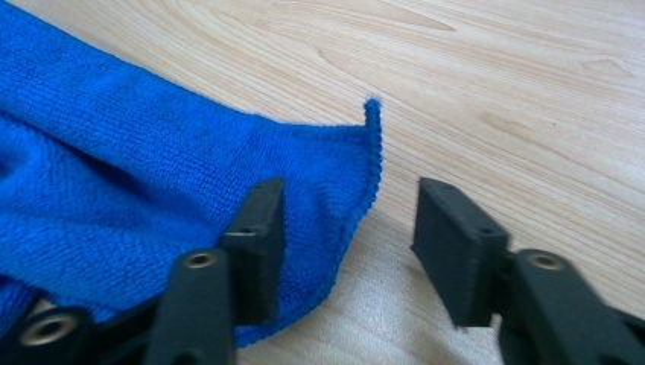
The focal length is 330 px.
(1) How far does the spot at pixel x=286, y=87 lie from the point of view of this shot?
Solution: 6.6 in
(2) If I'm looking through this camera, how far away is the cloth @ x=152, y=175?
Solution: 4.5 in
(3) Is the spot at pixel x=522, y=172 farther from the camera than the spot at pixel x=43, y=198, or is it the other way around?
Solution: the spot at pixel x=522, y=172
(4) If I drew a straight line from the spot at pixel x=632, y=174 to the cloth @ x=152, y=175, how long would it be?
Solution: 7.0 in
